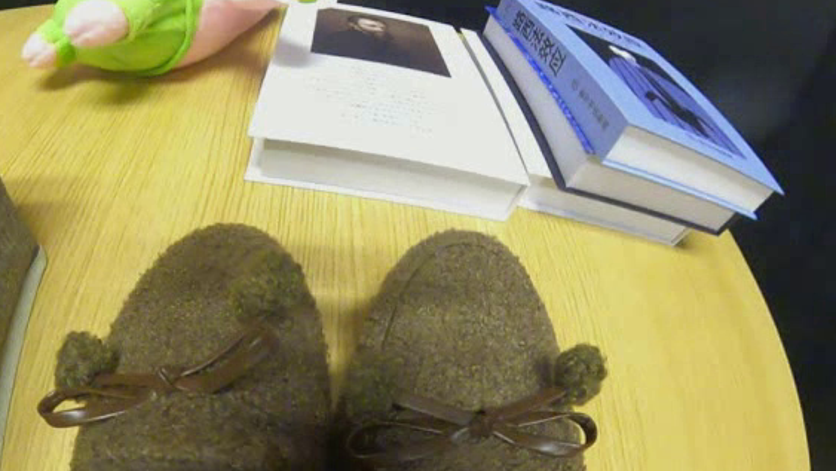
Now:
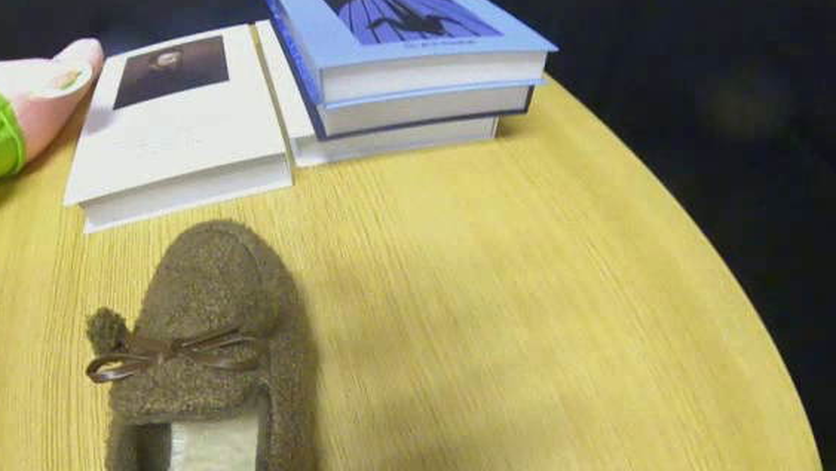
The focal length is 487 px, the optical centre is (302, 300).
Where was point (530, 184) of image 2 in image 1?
[696, 303]
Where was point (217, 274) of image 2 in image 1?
[504, 314]
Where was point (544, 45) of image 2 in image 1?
[773, 184]
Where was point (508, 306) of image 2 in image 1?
[671, 422]
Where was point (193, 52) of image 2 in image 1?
[400, 31]
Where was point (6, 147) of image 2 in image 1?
[170, 39]
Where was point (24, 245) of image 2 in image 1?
[152, 162]
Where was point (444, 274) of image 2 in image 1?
[633, 373]
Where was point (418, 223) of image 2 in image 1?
[616, 310]
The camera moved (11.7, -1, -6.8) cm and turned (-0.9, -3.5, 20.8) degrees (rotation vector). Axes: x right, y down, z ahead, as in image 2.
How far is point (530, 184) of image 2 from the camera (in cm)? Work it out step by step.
Same point in image 1: (696, 303)
Lens distortion: too large to triangulate
Estimated depth ≈ 32.0 cm
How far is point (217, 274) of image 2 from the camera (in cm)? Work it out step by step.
Same point in image 1: (504, 314)
Lens distortion: too large to triangulate
Estimated depth ≈ 22.3 cm
